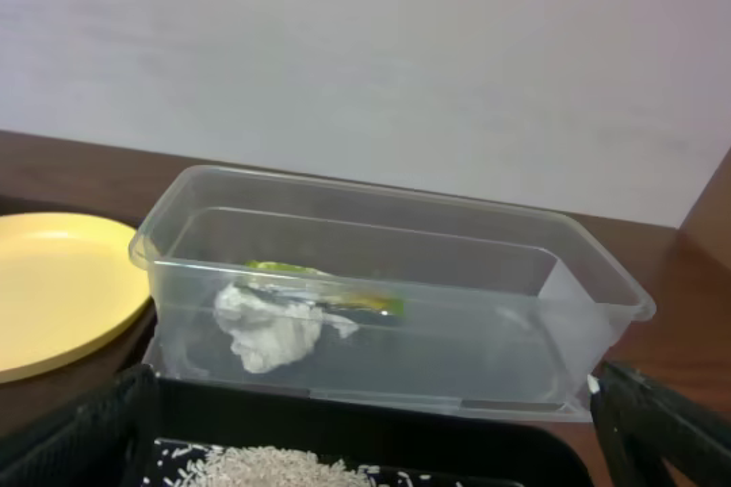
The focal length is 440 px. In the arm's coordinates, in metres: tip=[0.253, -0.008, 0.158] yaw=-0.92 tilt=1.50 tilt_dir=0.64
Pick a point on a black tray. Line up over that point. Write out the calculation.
Black tray: at (343, 414)
Going straight down, the gripper lands: below the image
Gap right in the image ~ 0.005 m
Gap up in the image ~ 0.104 m
Image right, in the arm's axes = (cos(yaw), sin(yaw)) = (cos(-0.92), sin(-0.92)) = (0.606, -0.796)
Image up, in the arm's axes = (-sin(yaw), cos(yaw)) = (0.796, 0.606)
Move = gap right * image right + gap up * image up = 0.005 * (0.606, -0.796) + 0.104 * (0.796, 0.606) = (0.086, 0.059) m
Goal = tip + move = (0.253, -0.008) + (0.086, 0.059) = (0.339, 0.051) m
Distance to move = sqrt(0.086**2 + 0.059**2) = 0.104 m
Lined up before moving (within 0.02 m)? 0.104 >= 0.02, so no
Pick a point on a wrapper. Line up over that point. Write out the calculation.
Wrapper: at (330, 292)
Going straight down, the gripper lands: below the image
Gap right in the image ~ -0.010 m
Gap up in the image ~ 0.135 m
Image right, in the arm's axes = (cos(yaw), sin(yaw)) = (cos(-0.92), sin(-0.92)) = (0.606, -0.796)
Image up, in the arm's axes = (-sin(yaw), cos(yaw)) = (0.796, 0.606)
Move = gap right * image right + gap up * image up = -0.010 * (0.606, -0.796) + 0.135 * (0.796, 0.606) = (0.101, 0.090) m
Goal = tip + move = (0.253, -0.008) + (0.101, 0.090) = (0.354, 0.082) m
Distance to move = sqrt(0.101**2 + 0.090**2) = 0.135 m
Lined up before moving (within 0.02 m)? 0.135 >= 0.02, so no
